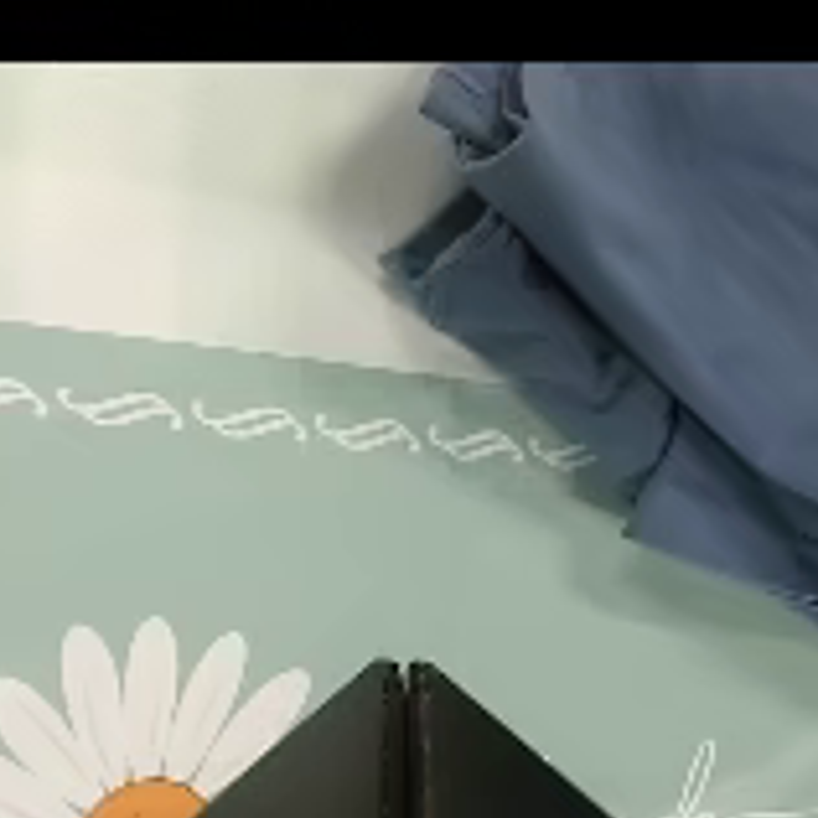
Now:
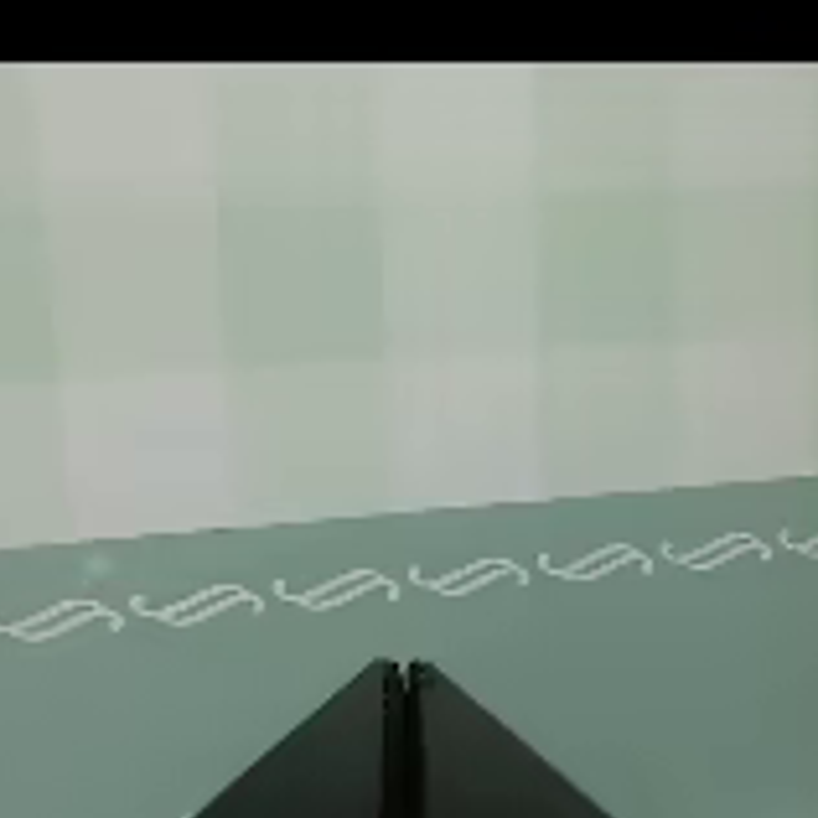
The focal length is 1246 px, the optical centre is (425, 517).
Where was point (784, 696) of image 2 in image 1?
[621, 602]
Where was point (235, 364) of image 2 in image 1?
[187, 193]
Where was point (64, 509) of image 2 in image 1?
[7, 288]
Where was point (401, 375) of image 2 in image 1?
[329, 238]
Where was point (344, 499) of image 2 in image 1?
[267, 338]
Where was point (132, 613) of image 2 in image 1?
[56, 403]
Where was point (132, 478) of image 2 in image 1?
[76, 274]
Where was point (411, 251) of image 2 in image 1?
[350, 133]
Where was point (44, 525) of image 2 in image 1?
out of view
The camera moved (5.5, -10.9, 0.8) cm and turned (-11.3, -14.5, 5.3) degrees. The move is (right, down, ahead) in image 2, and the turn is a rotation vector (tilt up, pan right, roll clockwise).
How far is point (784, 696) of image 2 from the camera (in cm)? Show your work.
Same point in image 1: (621, 602)
Lens distortion: small
With the camera's turn undone = (621, 602) rotated by (11.3, 14.5, -5.3) degrees = (965, 315)
Parallax in y = 315 - 696 = -381 px
Pixels from centre = 315 - 517 = -202 px
Depth = (focal length * move down - pixels from centre * move ahead) / parallax = (1246 * (-10.9) - (-202) * 0.8) / (-381) = (-13581.4 - (-161.6)) / (-381) = -13419.8 / (-381) = 35.2 cm
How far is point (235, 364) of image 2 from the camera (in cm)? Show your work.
Same point in image 1: (187, 193)
Lens distortion: small
With the camera's turn undone = (187, 193) rotated by (11.3, 14.5, -5.3) degrees = (458, -68)
Parallax in y = -68 - 364 = -432 px
Pixels from centre = -68 - 517 = -585 px
Depth = (focal length * move down - pixels from centre * move ahead) / parallax = (1246 * (-10.9) - (-585) * 0.8) / (-432) = (-13581.4 - (-468)) / (-432) = -13113.4 / (-432) = 30.4 cm
